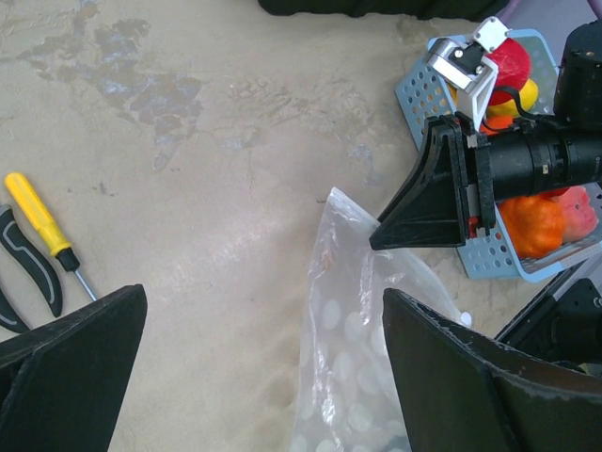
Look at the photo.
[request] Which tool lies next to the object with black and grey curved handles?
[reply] A screwdriver with a yellow handle lies next to it.
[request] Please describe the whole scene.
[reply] A black robotic gripper reaches in from the right and grasps a corner of a translucent sheet with pale spots. On the left of the worn, beige surface are a yellow-handled screwdriver and a tool with curved handles, while a light-blue perforated basket of red, orange and yellow items stands at the upper right. Dark gripper fingers also appear in the lower corners of the view.
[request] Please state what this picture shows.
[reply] The picture shows a robotic gripper holding a translucent, white-spotted sheet above a worn surface, with hand tools on the left and a basket of colourful items on the right.
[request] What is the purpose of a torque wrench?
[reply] A torque wrench is used to tighten a fastener to a specified torque.
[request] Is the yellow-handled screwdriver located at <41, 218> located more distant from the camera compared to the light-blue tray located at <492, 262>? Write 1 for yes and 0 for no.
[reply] 0
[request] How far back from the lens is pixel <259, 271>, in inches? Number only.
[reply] 16.4
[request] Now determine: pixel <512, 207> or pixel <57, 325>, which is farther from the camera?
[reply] pixel <512, 207>
